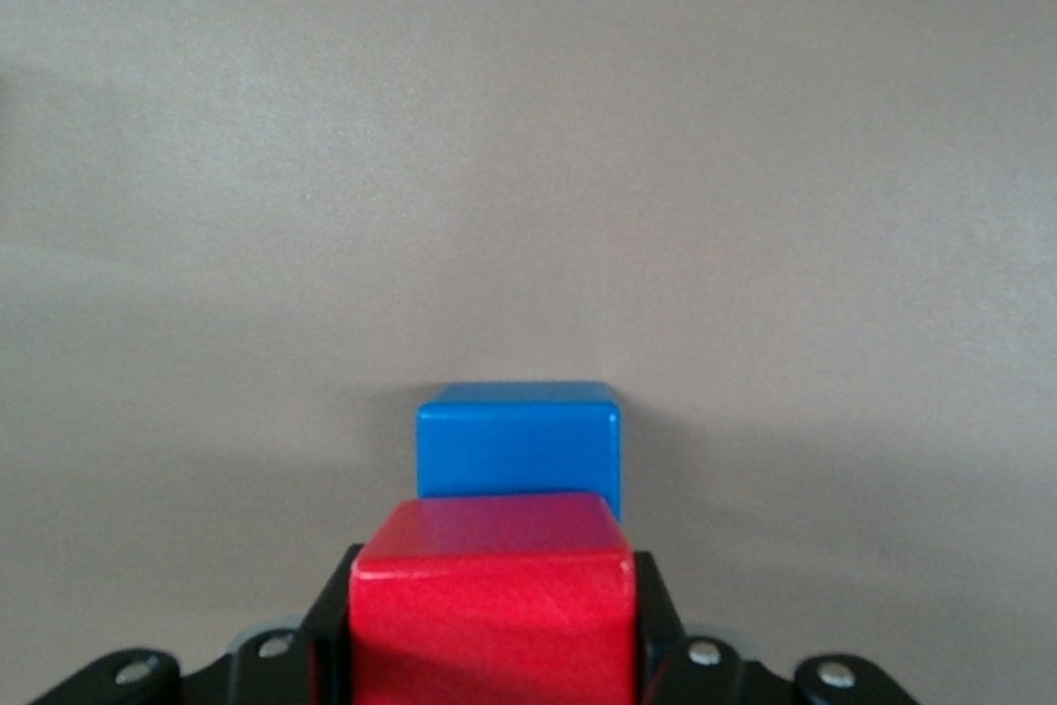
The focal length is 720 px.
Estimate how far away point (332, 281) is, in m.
0.216
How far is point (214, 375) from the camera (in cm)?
21.7
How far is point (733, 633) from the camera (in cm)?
21.9
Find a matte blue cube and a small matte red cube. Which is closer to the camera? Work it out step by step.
Matte blue cube: at (518, 436), depth ≈ 17.1 cm
Small matte red cube: at (492, 629), depth ≈ 12.8 cm
Compare the depths: 12.8 < 17.1
Closer to the camera: small matte red cube
